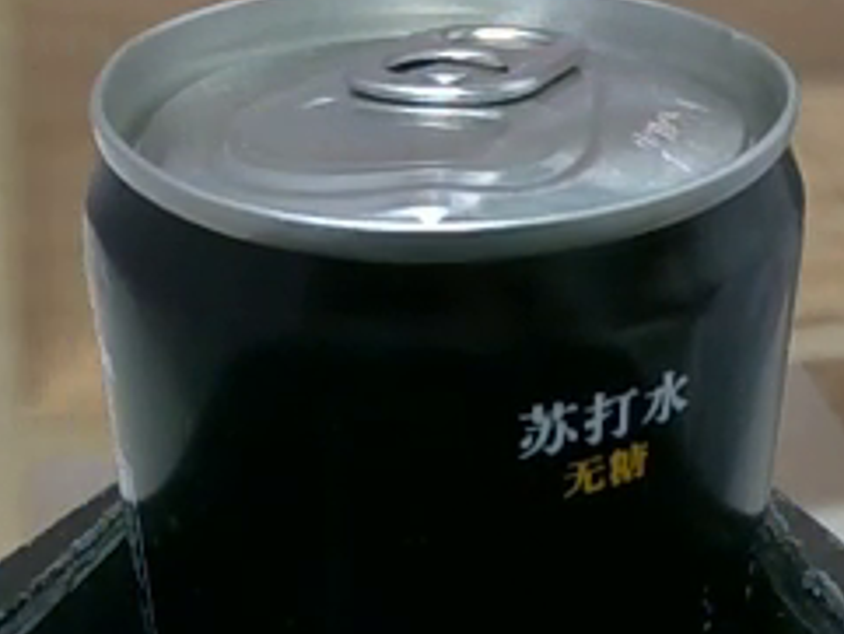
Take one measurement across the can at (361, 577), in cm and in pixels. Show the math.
Real span ≈ 4.9 cm
Endpoints: (145, 577), (744, 577)
Span in pixels = 744 - 145 = 599 px
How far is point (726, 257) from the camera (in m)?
0.096
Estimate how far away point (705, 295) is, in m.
0.094
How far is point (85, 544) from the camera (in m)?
0.117
